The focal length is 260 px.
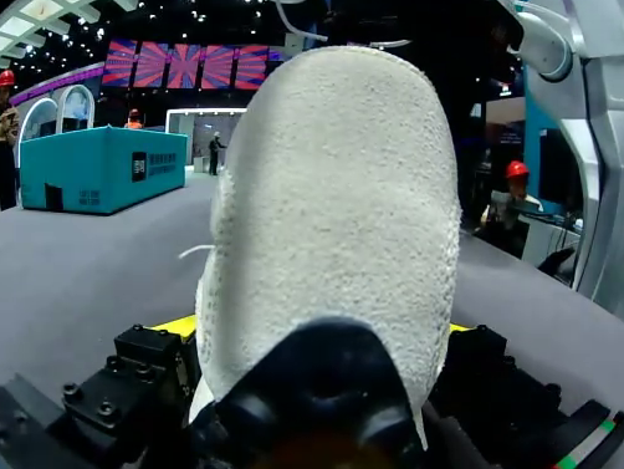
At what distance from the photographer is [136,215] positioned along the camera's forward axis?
0.35 meters

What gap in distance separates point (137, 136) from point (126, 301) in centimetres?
37.6

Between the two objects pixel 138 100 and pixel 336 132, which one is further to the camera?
pixel 138 100

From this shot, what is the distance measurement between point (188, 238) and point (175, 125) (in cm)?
533.3

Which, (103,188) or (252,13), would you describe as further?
(252,13)

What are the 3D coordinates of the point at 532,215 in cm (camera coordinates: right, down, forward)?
(98.6, -7.0, 87.1)

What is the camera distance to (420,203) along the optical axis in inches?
2.23

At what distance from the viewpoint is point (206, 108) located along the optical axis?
451.1cm

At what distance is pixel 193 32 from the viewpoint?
154.36 inches

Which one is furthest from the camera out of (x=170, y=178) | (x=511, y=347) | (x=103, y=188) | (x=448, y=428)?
(x=170, y=178)

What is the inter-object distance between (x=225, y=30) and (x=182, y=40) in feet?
3.17

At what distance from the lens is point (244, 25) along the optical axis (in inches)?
163.16

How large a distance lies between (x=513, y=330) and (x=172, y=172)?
689 mm

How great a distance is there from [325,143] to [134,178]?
0.48m

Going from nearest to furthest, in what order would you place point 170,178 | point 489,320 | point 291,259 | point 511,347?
1. point 291,259
2. point 511,347
3. point 489,320
4. point 170,178

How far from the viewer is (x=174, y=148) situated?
22.06 inches

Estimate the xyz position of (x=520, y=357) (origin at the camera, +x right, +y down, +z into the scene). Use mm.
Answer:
(129, 80, 113)

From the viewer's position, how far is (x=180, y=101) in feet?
14.32

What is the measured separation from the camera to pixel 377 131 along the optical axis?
0.06 m

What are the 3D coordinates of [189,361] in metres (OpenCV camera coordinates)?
(-0.041, 0.042, 0.073)

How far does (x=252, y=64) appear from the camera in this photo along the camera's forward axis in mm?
4524

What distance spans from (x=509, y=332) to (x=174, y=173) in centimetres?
69.4

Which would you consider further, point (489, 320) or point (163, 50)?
point (163, 50)
